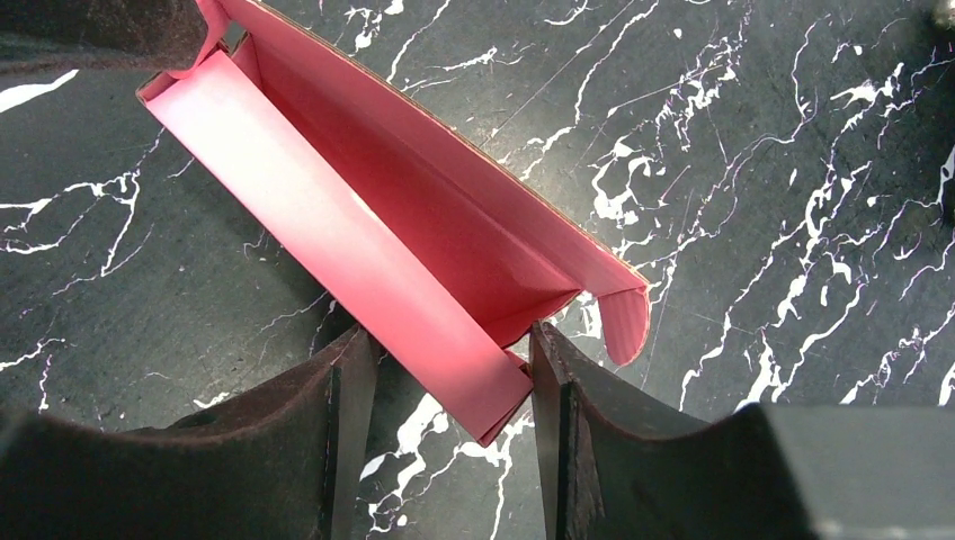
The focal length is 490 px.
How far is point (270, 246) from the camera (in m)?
0.196
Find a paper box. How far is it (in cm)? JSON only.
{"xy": [443, 252], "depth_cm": 14.9}
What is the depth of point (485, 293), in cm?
15.2
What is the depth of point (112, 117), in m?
0.183
